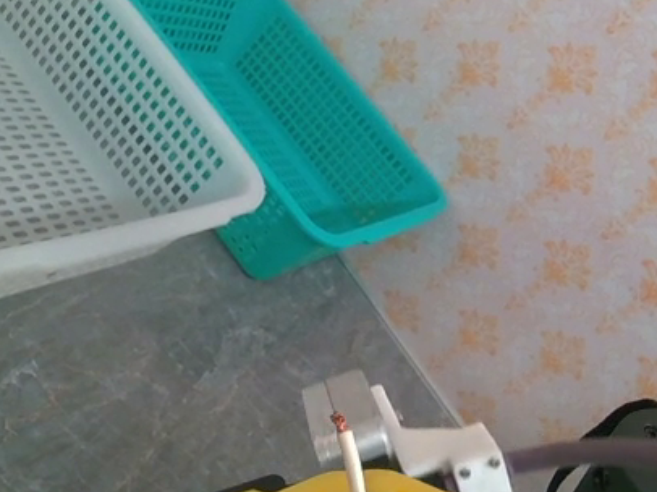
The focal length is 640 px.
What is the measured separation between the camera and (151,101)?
1.661 ft

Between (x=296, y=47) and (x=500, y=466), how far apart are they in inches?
25.10

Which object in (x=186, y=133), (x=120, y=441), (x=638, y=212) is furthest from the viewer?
(x=638, y=212)

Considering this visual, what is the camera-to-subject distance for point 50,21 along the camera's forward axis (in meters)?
0.539

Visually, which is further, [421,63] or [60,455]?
[421,63]

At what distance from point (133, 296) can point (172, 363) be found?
5.8cm

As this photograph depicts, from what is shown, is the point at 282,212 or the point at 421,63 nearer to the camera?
the point at 282,212

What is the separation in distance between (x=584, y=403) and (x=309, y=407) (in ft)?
1.682

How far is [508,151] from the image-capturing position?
64.4 cm

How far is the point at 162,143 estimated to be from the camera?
505 millimetres

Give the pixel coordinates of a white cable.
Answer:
[355, 468]

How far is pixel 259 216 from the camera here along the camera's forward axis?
0.520m

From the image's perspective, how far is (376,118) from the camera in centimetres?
70.3

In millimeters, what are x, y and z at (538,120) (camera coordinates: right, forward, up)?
(207, 624, 123)

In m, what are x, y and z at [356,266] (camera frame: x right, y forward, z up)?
(0.035, 0.766, -0.025)

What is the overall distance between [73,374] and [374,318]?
1.049 feet

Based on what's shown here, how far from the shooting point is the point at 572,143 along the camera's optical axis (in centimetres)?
60.8

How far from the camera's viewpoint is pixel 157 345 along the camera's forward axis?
458 millimetres
